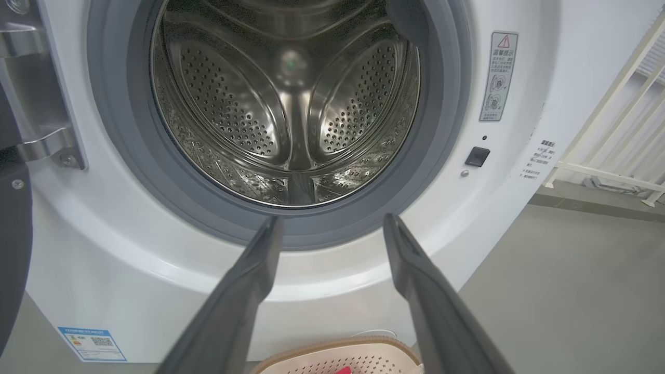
What's the depth to the point at column 436, row 44? Answer in m. Return JSON.
Answer: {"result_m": 0.24}
Estimate the camera's range to the point at column 359, row 255. Answer in m. Return JSON.
Answer: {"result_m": 0.39}
Estimate the camera's range to the point at column 452, row 154. Answer in m. Return JSON.
Answer: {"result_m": 0.31}
Tell me the distance from the viewpoint to the point at column 159, row 135. Answer in m. Return JSON.
Answer: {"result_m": 0.28}
